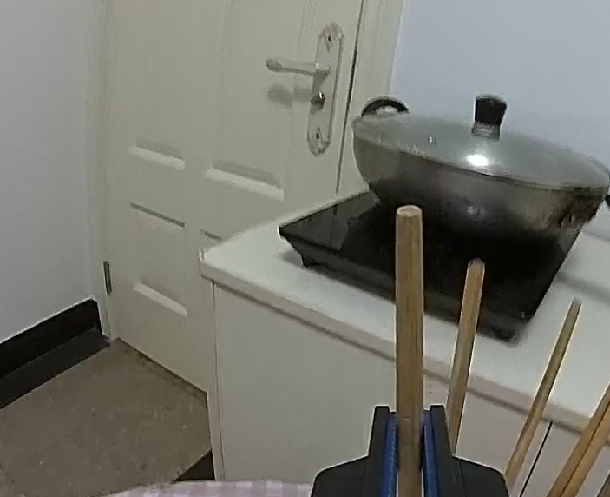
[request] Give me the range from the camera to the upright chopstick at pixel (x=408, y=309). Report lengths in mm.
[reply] 138 millimetres.
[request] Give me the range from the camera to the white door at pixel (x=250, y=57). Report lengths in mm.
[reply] 1089 millimetres.
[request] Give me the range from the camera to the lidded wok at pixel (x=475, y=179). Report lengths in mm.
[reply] 492 millimetres.
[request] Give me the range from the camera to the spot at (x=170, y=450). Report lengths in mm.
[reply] 1299 millimetres.
